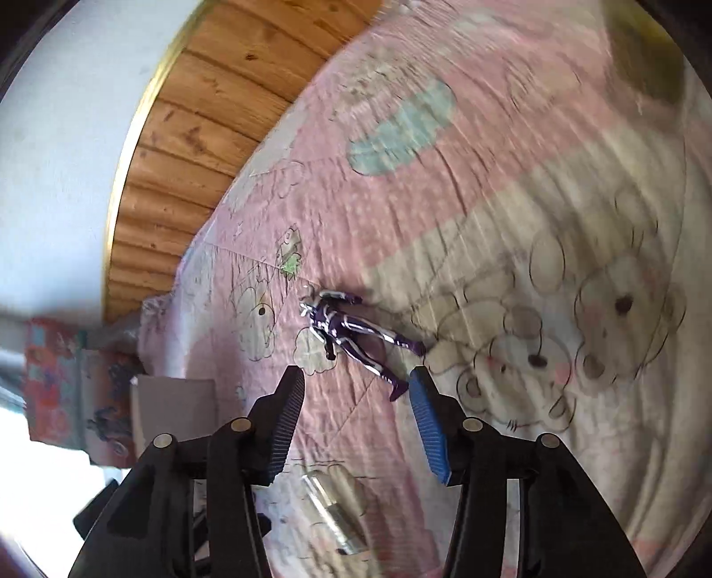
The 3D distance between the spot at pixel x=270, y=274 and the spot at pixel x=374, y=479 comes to 24.2 cm.
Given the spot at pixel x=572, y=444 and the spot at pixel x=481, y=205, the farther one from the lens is the spot at pixel x=481, y=205.
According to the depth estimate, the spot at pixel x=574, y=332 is 11.1 cm from the camera.
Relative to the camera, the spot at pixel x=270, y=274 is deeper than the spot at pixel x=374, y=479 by 14.2 cm.
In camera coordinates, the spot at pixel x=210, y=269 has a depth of 45.8 cm.
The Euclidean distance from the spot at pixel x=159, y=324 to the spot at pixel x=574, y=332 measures 91.5 cm.
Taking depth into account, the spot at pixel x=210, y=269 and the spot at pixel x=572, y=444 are 55.2 cm apart.
